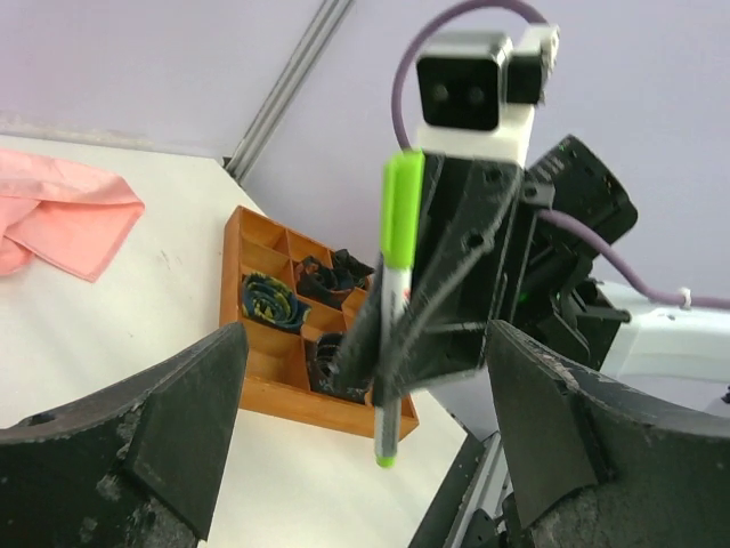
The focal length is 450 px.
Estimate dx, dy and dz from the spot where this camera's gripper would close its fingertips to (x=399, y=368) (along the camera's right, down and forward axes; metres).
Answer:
(0.012, 0.014, 0.009)

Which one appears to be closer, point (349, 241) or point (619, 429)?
point (619, 429)

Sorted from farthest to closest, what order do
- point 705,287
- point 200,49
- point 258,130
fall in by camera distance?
point 258,130 > point 200,49 > point 705,287

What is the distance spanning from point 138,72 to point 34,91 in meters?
0.134

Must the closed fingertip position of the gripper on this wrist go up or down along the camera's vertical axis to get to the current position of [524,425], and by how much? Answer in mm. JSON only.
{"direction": "down", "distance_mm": 19}

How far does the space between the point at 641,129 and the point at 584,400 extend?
2.270ft

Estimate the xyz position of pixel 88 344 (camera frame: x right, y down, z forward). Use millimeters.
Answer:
(-274, 69, 426)

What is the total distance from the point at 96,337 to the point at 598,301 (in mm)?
453

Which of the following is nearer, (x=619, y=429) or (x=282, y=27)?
(x=619, y=429)

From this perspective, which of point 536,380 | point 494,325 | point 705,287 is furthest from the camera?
point 705,287

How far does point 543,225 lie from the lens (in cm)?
27.2

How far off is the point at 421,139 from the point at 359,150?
604mm

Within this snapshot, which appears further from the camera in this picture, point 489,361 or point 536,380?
point 489,361

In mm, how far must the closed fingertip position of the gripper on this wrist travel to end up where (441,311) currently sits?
53

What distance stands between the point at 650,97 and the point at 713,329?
453mm

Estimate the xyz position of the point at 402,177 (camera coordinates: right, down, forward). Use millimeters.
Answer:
(10, -32, 148)

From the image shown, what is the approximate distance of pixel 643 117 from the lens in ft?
2.072

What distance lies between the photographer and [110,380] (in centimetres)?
41.4

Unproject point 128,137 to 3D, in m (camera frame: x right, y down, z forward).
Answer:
(-0.388, -0.216, 0.703)

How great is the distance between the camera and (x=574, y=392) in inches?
3.43

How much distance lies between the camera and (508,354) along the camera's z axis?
125 mm

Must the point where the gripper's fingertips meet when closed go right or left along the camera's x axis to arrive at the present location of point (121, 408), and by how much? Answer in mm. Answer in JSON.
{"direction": "left", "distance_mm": 43}

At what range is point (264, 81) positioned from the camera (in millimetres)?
829

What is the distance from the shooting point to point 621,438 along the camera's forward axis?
2.74 inches

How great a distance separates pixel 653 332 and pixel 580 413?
27.5 cm

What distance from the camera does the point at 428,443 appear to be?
2.130ft

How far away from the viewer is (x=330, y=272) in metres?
0.698
